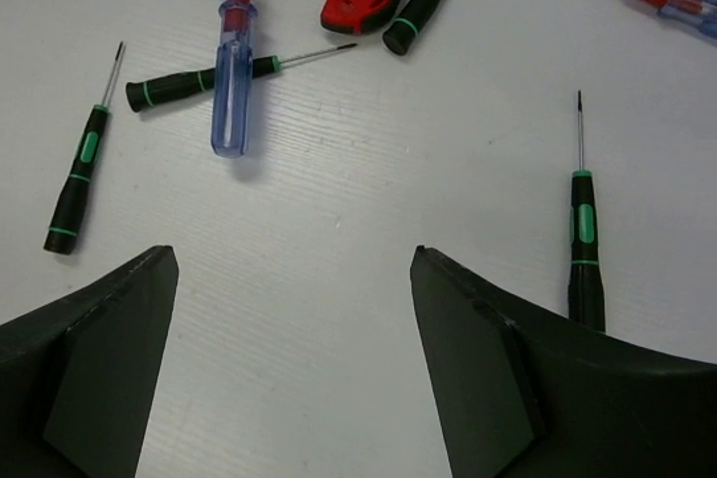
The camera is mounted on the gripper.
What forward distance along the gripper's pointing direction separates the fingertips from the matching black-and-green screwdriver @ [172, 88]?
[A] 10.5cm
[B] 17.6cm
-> B
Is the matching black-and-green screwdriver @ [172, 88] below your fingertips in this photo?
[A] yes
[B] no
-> B
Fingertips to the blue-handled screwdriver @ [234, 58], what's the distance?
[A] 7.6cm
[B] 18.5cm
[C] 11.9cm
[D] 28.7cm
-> B
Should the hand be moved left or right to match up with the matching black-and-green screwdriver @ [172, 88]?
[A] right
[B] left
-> B
